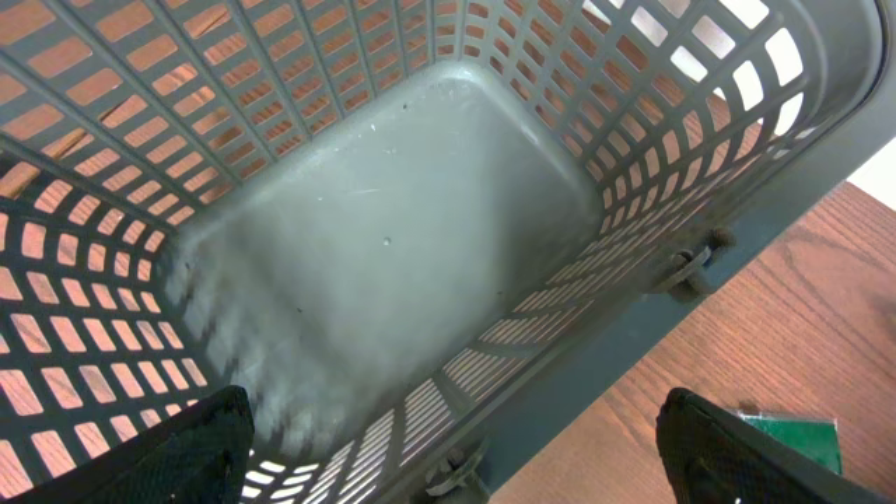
fingertips to the basket seen at (392, 240), forward component along the tool axis only? Tell me briefly.
Answer: Something like 298 millimeters.
What lateral offset separates the basket seen at (392, 240) from the gripper's fingertips? Tell me briefly.
Answer: For the basket seen at (392, 240): 53 millimeters to the left.
